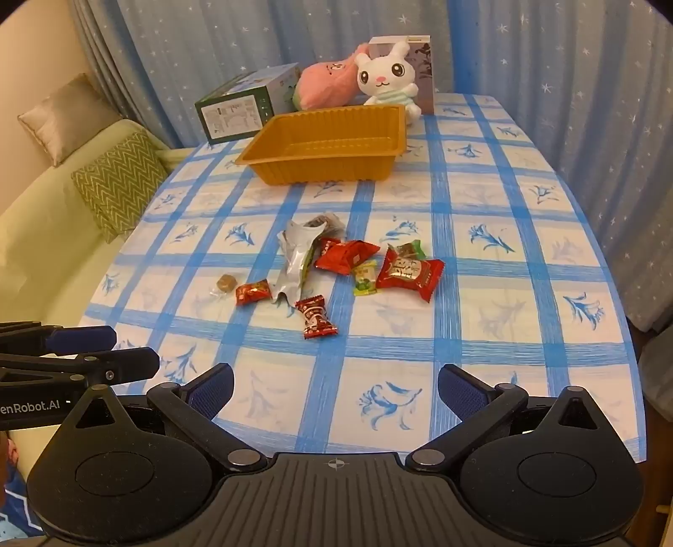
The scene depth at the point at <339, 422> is 27.1cm.
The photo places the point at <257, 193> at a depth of 52.1cm.
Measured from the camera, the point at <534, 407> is 7.5cm away.
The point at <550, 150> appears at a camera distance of 69.2cm.
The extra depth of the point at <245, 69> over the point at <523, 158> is 42.1cm.
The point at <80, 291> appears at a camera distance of 102.2cm.
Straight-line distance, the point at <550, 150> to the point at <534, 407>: 95.0cm.
